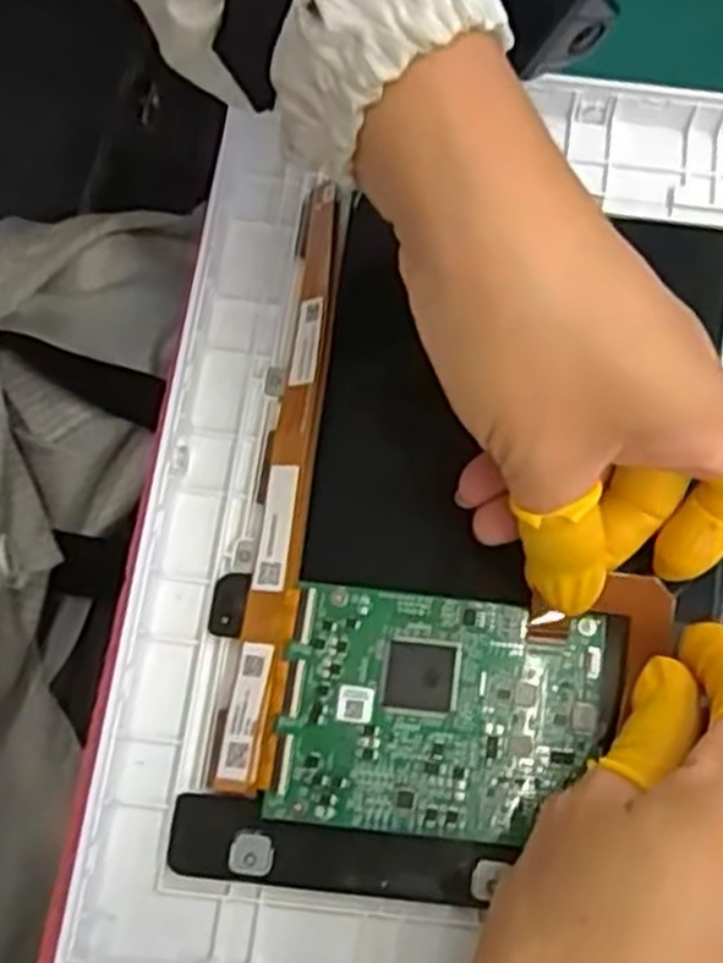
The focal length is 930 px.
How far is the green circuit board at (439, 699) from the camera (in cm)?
27.4
